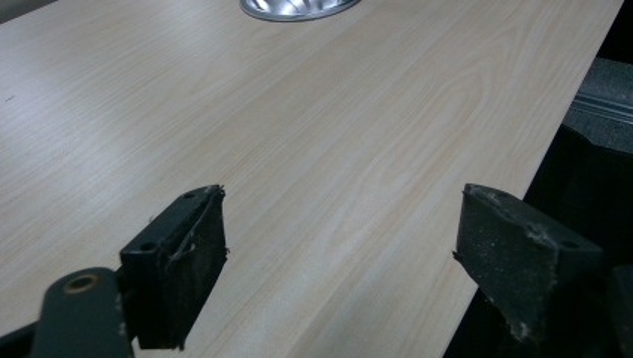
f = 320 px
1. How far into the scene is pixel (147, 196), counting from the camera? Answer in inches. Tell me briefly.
The estimated depth of pixel (147, 196) from the camera is 7.7 in.
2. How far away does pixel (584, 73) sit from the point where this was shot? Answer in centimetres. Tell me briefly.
Pixel (584, 73) is at a depth of 23.4 cm.
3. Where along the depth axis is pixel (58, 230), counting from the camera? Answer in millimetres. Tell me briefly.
Looking through the camera, pixel (58, 230) is about 185 mm away.
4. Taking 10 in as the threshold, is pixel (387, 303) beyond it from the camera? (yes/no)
no
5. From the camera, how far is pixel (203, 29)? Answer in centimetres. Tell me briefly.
In this image, the depth of pixel (203, 29) is roughly 34.5 cm.
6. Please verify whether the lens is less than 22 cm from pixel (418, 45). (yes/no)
no
